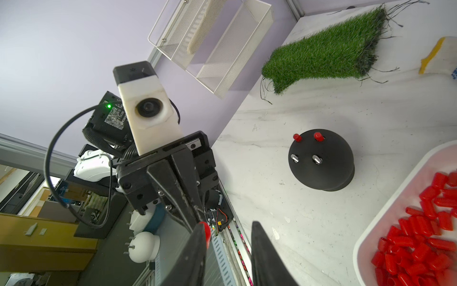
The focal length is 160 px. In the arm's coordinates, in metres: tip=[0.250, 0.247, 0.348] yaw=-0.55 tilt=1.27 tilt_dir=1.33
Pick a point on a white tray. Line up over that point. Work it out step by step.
White tray: at (367, 246)
Going straight down, the gripper lands at: (358, 265)
Gap right in the picture ≈ 0.029 m
Gap up in the picture ≈ 0.019 m
Picture right, in the arm's axes = (cos(yaw), sin(yaw)) = (cos(-0.55), sin(-0.55)) = (0.853, -0.523)
Picture up, in the arm's axes = (-sin(yaw), cos(yaw)) = (0.523, 0.853)
Move = gap right × picture right + gap up × picture up = 0.029 × (0.853, -0.523) + 0.019 × (0.523, 0.853) = (0.035, 0.001) m
Goal = tip + move = (0.250, 0.247) + (0.035, 0.001) = (0.285, 0.248) m
Distance to move = √(0.035² + 0.001²) = 0.035 m
Lined up before the move (within 0.02 m)? 0.035 ≥ 0.02, so no
